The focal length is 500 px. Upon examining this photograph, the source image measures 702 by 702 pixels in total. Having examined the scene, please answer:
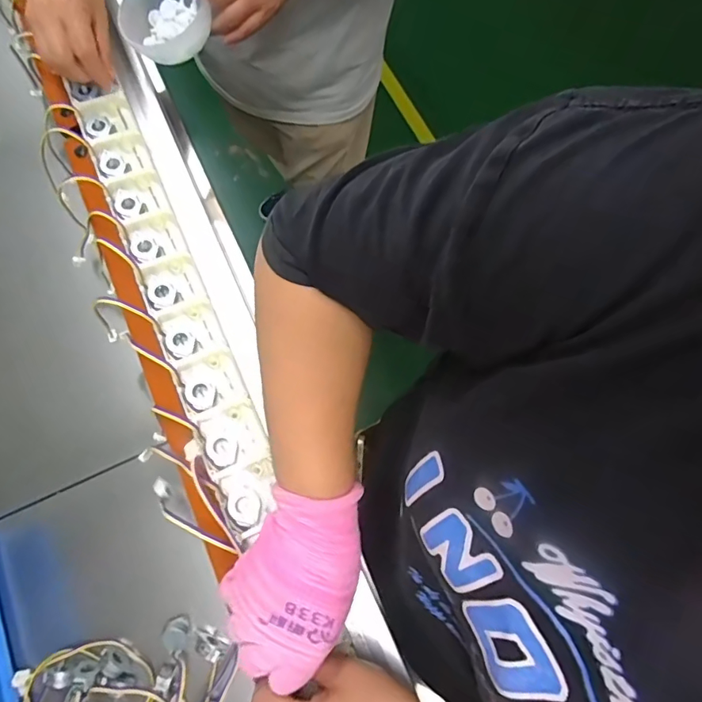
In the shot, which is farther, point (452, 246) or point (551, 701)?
point (551, 701)

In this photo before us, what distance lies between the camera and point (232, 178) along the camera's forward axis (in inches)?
59.84

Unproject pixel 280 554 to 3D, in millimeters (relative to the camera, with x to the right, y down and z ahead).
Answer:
(-45, 129, 314)

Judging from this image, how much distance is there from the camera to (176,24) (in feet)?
1.69

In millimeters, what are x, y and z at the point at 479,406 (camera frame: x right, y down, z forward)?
(64, 28, 253)

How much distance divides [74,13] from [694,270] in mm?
539

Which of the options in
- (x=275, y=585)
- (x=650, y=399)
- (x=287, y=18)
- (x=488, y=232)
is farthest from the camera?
(x=287, y=18)

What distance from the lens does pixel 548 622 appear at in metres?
0.23

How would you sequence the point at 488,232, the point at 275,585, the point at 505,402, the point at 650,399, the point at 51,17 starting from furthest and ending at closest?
the point at 51,17 > the point at 275,585 > the point at 505,402 > the point at 488,232 > the point at 650,399

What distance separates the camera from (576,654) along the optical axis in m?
0.23

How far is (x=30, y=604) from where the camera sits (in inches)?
20.05

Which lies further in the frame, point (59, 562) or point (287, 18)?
point (287, 18)

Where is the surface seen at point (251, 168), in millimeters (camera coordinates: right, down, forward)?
(-322, -588, 1583)

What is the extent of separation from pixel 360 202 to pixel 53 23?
39.8 centimetres

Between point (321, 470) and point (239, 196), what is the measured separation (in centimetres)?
135.0

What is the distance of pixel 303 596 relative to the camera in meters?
0.31

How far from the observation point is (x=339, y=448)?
331 millimetres

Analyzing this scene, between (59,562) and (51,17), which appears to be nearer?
(51,17)

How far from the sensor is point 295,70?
732mm

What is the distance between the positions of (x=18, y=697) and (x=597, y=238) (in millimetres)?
609

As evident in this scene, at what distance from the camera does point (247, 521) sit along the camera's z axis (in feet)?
1.25

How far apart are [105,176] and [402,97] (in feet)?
4.54

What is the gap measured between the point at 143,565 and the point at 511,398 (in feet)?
1.94
